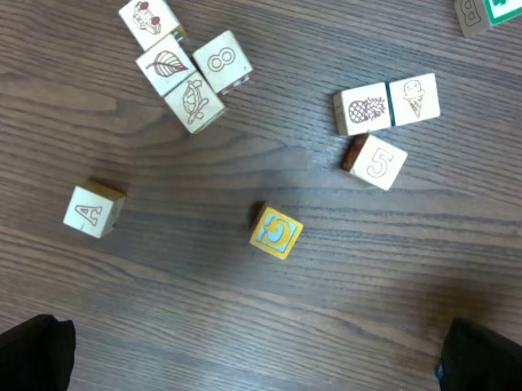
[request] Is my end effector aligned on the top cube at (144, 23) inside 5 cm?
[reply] no
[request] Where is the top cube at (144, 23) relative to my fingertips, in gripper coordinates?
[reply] left 6.5 cm; up 7.4 cm; forward 20.1 cm
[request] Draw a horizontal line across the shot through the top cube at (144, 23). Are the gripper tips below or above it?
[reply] below
